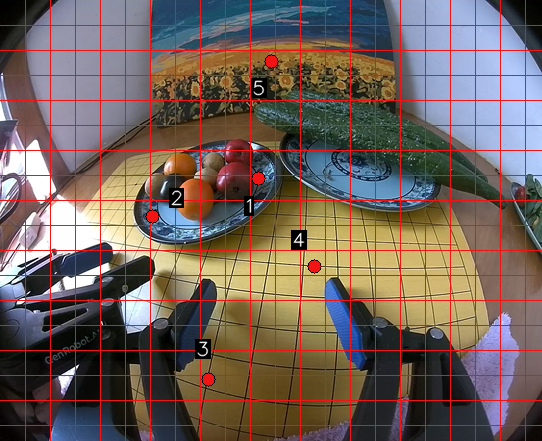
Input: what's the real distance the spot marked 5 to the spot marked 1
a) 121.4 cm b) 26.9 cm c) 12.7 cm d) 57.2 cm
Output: b
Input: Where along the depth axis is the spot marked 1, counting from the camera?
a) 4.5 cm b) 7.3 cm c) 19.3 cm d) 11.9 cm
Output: c
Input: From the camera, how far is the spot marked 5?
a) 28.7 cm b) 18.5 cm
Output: a
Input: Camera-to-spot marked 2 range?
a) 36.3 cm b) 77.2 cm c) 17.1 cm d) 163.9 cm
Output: c
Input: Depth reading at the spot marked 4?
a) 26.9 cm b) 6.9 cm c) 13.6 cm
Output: c
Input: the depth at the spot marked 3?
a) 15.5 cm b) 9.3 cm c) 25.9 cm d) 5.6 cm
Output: b
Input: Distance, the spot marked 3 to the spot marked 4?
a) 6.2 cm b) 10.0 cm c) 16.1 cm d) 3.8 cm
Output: b
